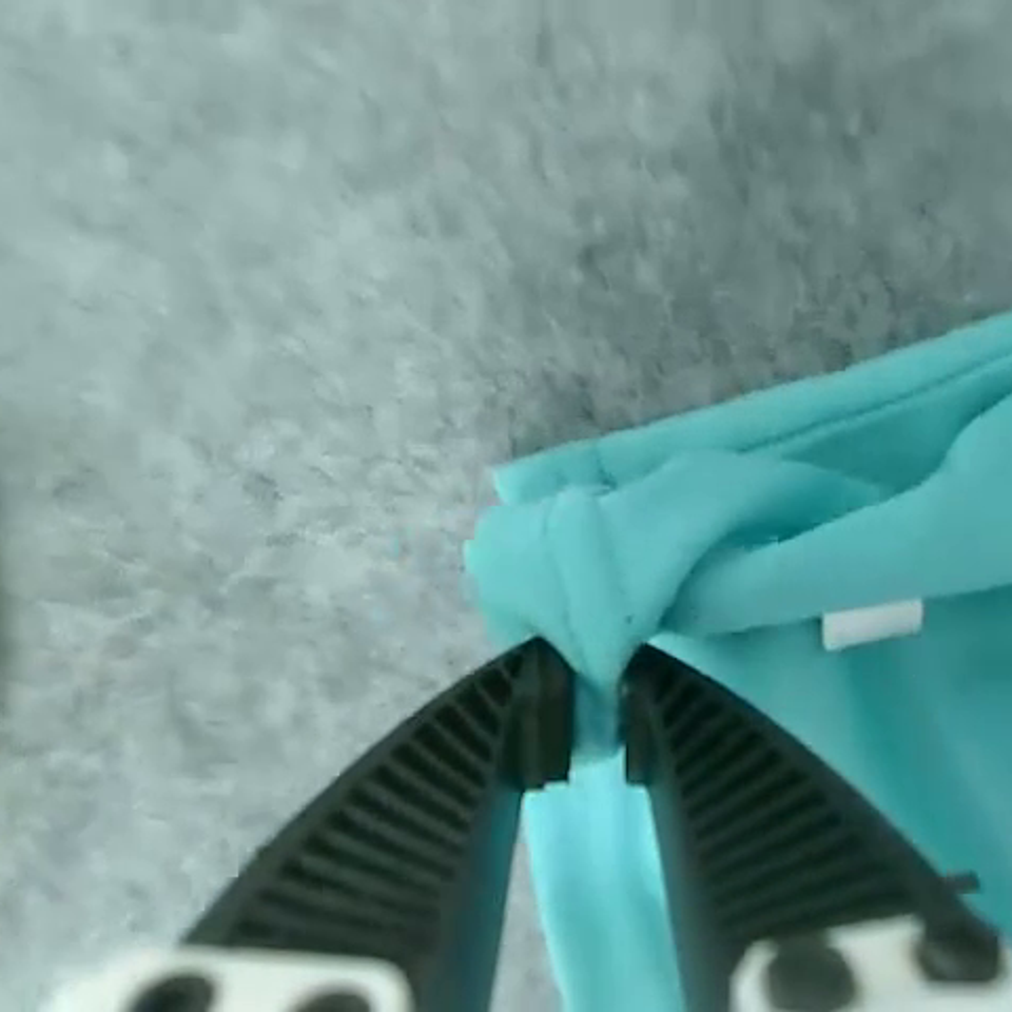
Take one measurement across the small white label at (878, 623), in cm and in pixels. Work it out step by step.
Actual size ≈ 1.6 cm
Opposite edges: (821, 634), (923, 616)
Size in pixels = √((923 − 821)² + (634 − 616)²) = 104 px
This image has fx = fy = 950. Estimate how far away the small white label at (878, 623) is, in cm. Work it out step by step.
Distance = focal length × actual size / size in pixels = 950 × 1.6 / 104 = 14.6 cm
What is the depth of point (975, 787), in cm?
15.1
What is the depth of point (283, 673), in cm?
17.4
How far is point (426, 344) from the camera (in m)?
0.166
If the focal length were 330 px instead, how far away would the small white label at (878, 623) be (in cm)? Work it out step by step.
Distance = focal length × actual size / size in pixels = 330 × 1.6 / 104 = 5.1 cm
